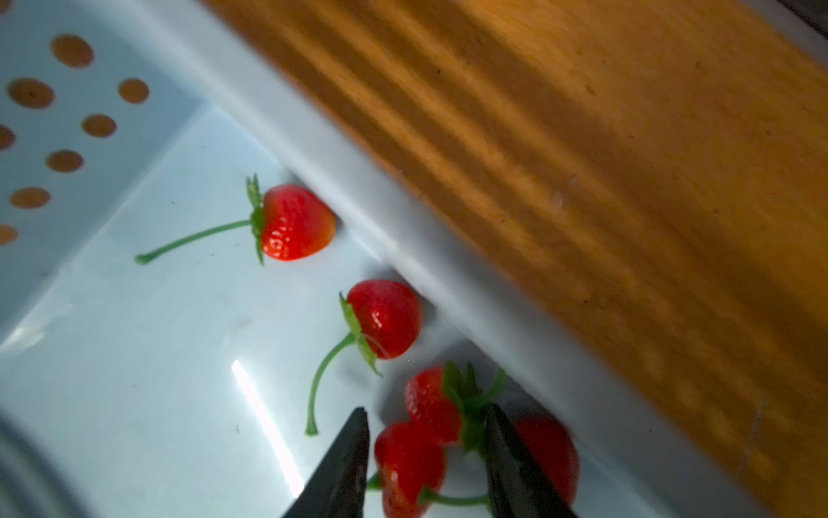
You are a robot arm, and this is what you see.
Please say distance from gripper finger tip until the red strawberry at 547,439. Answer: 4.0 cm.
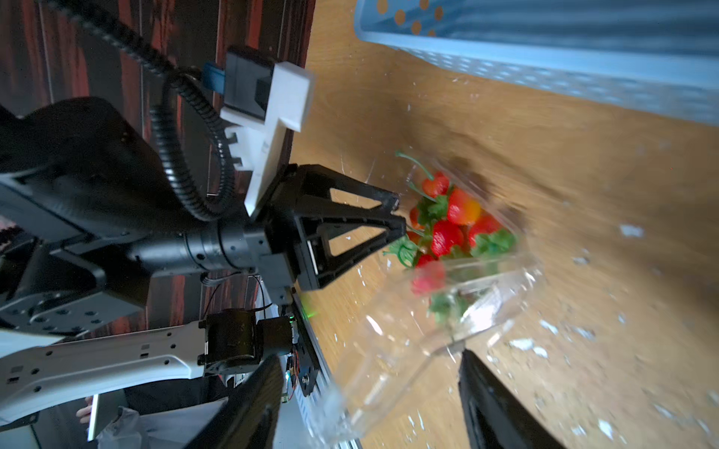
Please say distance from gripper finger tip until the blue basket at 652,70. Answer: 11.4 cm.
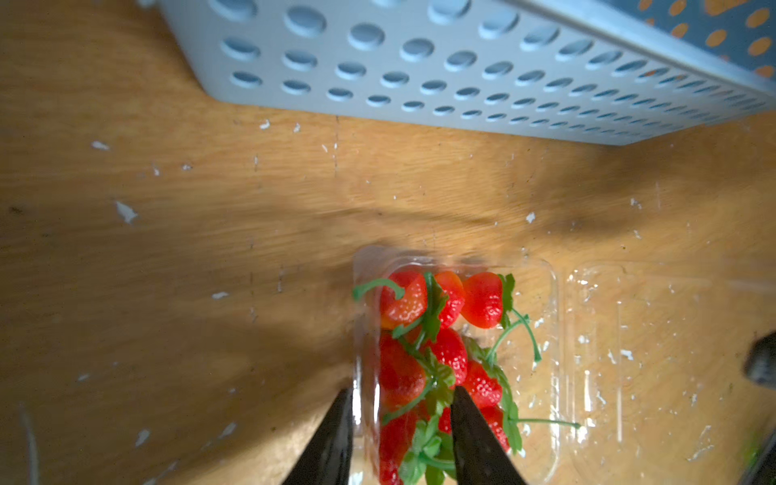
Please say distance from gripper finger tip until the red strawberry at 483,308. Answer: 5.8 cm.
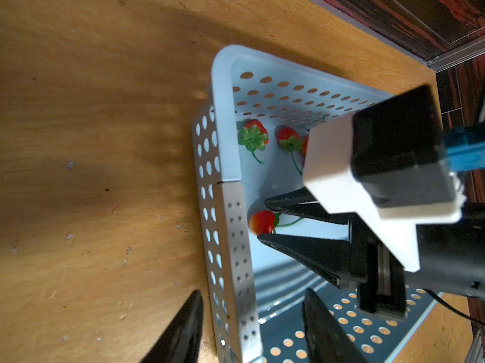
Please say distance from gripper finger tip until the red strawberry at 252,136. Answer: 13.0 cm.
